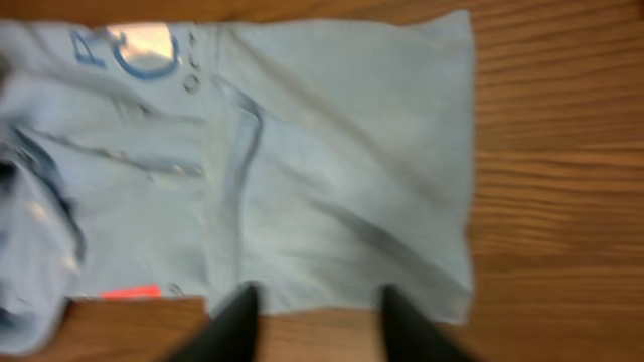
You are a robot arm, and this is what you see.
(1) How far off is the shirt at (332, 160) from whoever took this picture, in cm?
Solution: 25 cm
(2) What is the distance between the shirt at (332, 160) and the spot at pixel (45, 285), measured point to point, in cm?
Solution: 30 cm
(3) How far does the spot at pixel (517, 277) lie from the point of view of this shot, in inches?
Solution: 9 in
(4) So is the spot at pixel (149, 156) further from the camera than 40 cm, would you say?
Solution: nope
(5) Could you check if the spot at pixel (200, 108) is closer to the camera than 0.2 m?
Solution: nope
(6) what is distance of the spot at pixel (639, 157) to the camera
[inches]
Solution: 8 in
